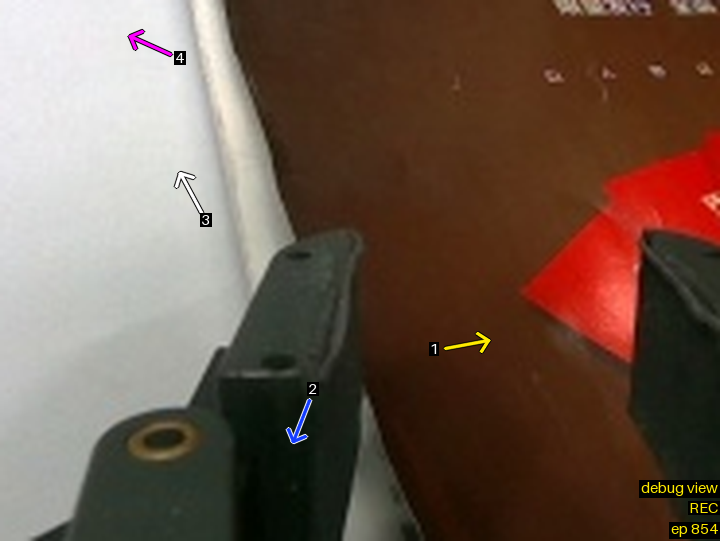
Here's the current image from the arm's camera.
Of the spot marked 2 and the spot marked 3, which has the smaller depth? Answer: the spot marked 2
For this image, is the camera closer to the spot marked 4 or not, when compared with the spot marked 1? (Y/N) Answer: N
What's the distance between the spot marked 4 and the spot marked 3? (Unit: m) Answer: roughly 0.039 meters
